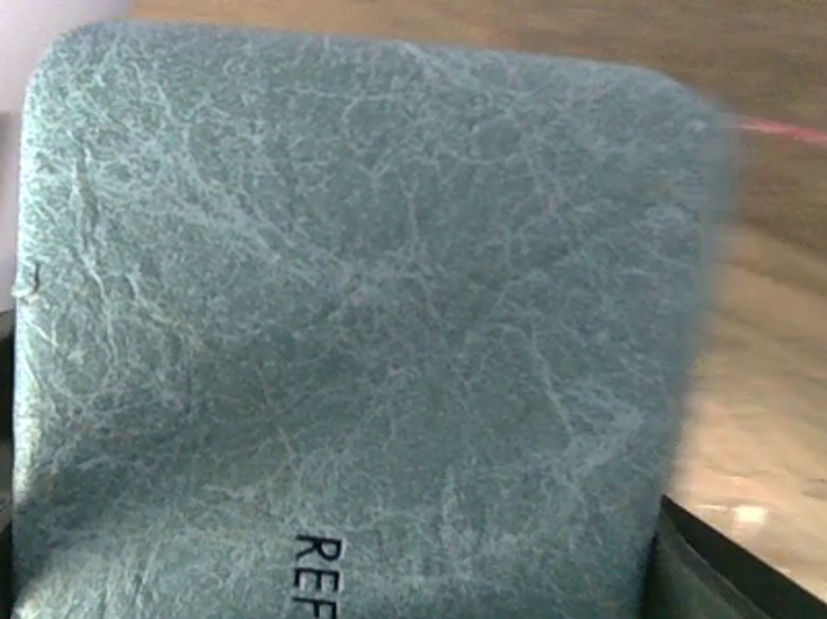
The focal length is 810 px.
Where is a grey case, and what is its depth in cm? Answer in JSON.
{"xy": [364, 298], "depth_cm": 7.7}
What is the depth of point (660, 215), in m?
0.075
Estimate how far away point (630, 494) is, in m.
0.077
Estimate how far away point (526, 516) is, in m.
0.078
